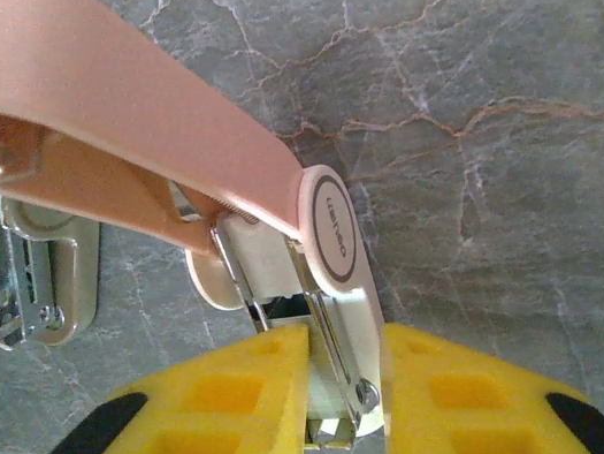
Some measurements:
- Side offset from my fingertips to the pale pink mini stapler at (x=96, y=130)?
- left 0.025 m
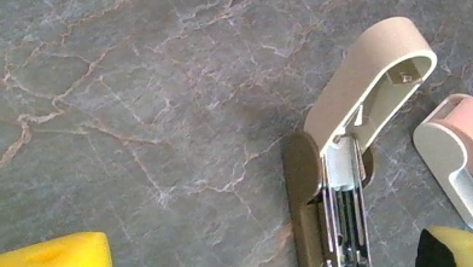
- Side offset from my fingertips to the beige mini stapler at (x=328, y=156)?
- right 0.025 m
